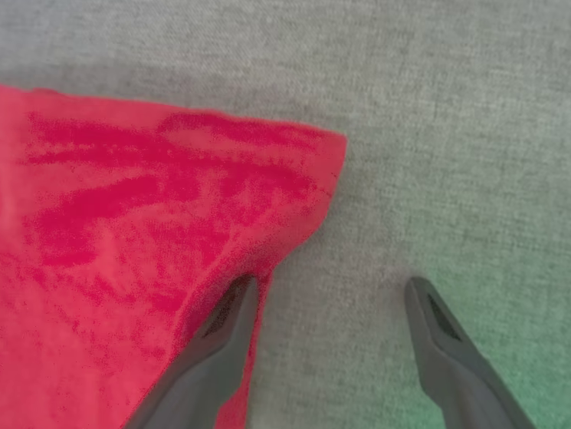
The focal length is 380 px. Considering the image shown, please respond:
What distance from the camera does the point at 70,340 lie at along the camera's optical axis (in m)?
0.11

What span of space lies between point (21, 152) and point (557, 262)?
154 mm

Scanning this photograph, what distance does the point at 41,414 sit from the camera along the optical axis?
0.362ft

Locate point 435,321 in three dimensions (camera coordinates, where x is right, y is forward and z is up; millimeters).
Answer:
(33, 79, -23)

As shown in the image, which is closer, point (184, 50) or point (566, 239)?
point (566, 239)

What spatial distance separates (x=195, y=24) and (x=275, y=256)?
0.08m

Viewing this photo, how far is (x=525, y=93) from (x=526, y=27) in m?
0.02

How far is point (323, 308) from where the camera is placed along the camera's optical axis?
0.329 ft

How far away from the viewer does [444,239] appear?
96 mm

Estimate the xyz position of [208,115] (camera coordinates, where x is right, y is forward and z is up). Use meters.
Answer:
(-0.021, 0.110, 0.028)

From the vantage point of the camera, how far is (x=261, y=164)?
105mm

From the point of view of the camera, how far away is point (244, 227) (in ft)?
0.34

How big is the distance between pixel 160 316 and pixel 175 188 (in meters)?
0.04

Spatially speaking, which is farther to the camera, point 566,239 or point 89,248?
point 89,248

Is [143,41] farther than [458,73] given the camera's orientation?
Yes

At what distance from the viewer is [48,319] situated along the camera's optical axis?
0.11 metres

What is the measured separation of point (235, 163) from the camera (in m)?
0.11

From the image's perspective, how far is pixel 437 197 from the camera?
9.8 cm

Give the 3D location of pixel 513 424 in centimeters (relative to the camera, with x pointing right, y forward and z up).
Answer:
(3.6, 5.6, -3.4)

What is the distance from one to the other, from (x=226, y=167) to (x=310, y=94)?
0.104ft
